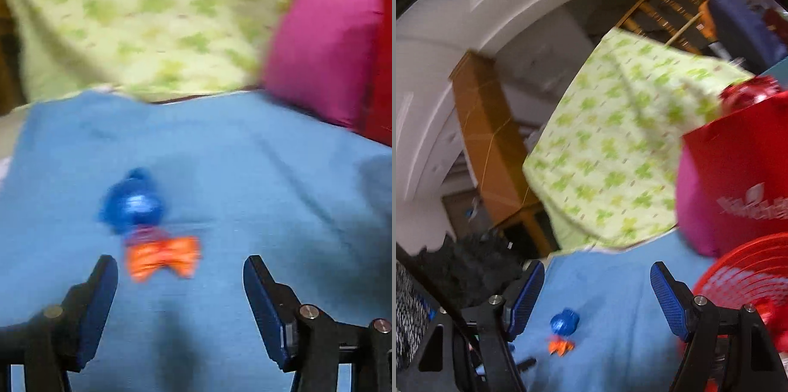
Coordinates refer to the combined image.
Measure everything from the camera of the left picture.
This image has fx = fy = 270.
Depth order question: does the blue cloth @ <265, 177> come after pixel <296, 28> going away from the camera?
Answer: no
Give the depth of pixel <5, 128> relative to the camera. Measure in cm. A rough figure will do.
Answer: 63 cm
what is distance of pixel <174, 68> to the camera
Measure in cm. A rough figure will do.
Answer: 84 cm
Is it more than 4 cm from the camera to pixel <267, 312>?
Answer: yes
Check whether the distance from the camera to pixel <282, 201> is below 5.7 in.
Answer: no
